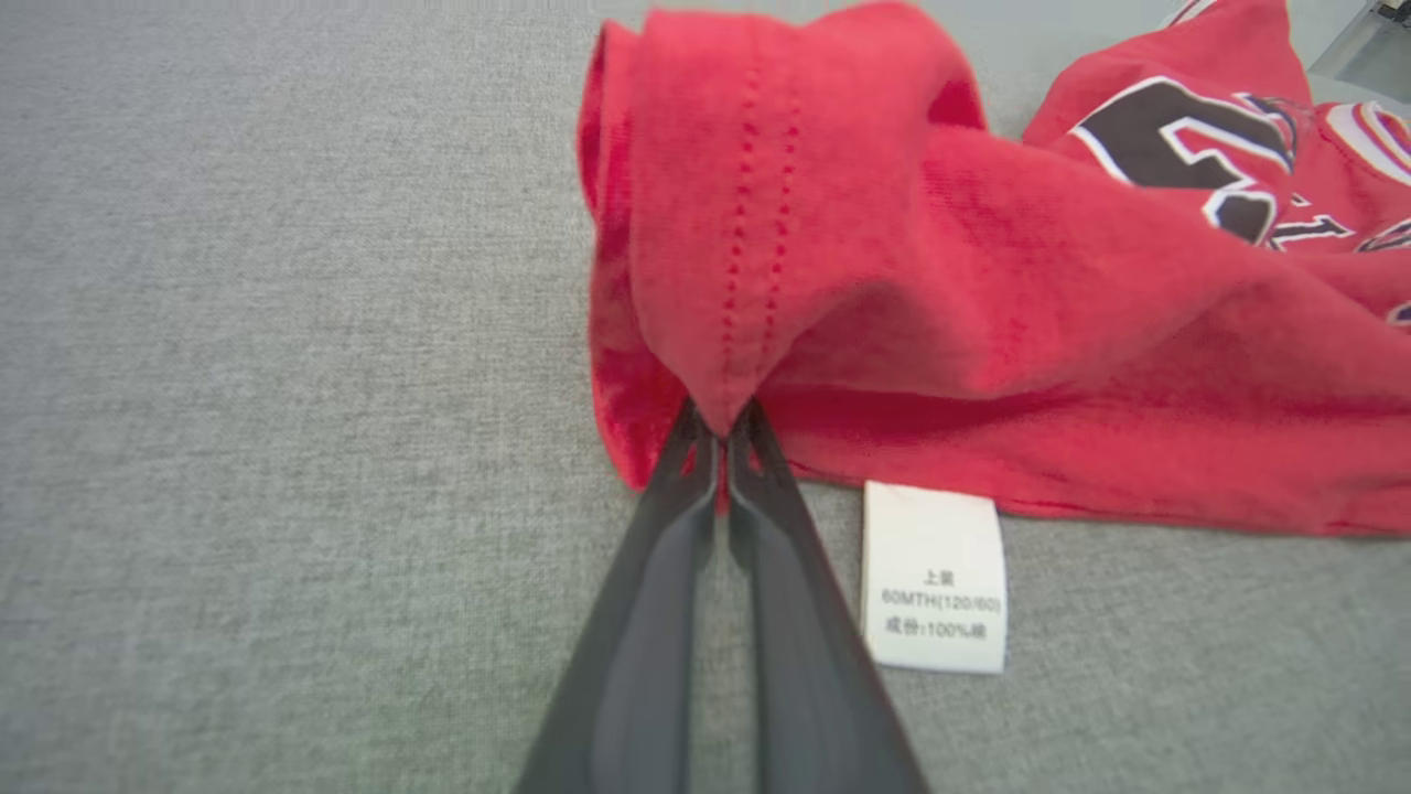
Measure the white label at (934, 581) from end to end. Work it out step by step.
True span ≈ 3.3 cm
Edge pixels: (933, 669), (937, 491)
Span in the image = √((937 - 933)² + (669 - 491)²) = 178 px
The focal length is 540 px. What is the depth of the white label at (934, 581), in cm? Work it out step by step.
Distance from the camera = focal length · true span / span in the image = 540 · 3.3 / 178 = 10.0 cm
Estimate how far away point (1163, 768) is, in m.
0.089
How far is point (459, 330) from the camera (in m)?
0.119
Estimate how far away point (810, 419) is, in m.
0.107
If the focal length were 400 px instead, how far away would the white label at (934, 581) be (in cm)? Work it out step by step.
Distance from the camera = focal length · true span / span in the image = 400 · 3.3 / 178 = 7.4 cm
